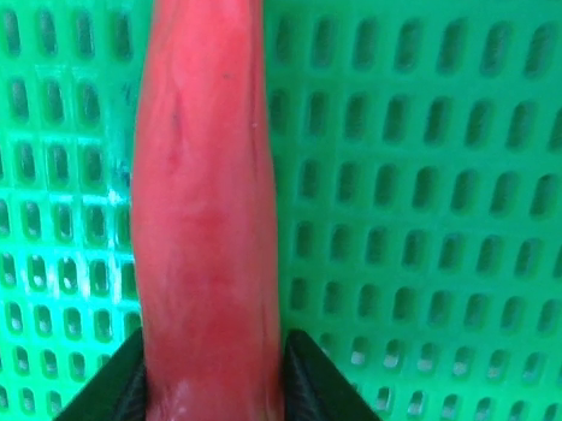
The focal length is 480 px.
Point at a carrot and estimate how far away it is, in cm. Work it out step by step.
Pixel: (202, 177)
Opposite edges: (132, 199), (273, 194)
Span in the image = √((273 - 132)² + (199 - 194)²) = 141 px
Real span ≈ 2.2 cm
Depth = focal length · real span / span in the image = 480 · 2.2 / 141 = 7.5 cm
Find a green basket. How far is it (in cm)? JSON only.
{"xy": [435, 36], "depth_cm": 7.5}
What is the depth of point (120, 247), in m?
0.096
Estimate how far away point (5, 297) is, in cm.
10.4
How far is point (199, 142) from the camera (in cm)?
6.7
